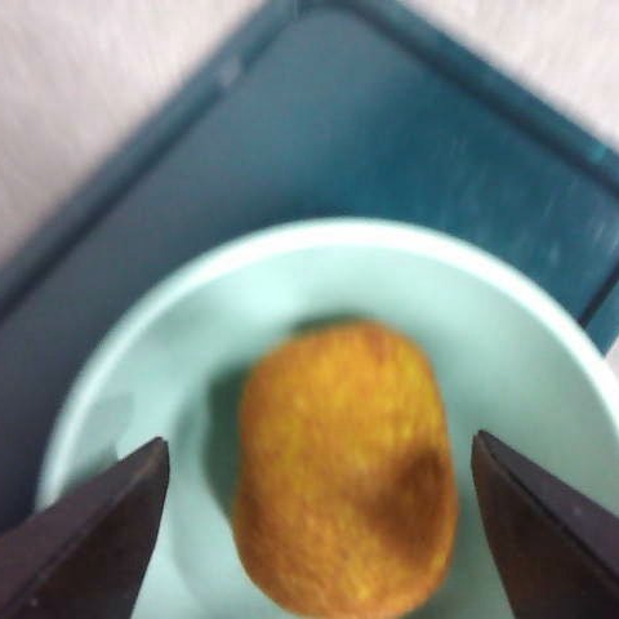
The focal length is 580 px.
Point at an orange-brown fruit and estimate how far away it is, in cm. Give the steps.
Pixel: (346, 470)
Endpoints: (240, 469), (453, 469)
Size in pixels = 453 - 240 = 213 px
Physical size ≈ 5.1 cm
Distance from the camera = focal length * physical size / size in pixels = 580 * 5.1 / 213 = 13.9 cm
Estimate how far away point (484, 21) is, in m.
0.21
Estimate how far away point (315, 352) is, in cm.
14.3
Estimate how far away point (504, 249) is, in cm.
19.0
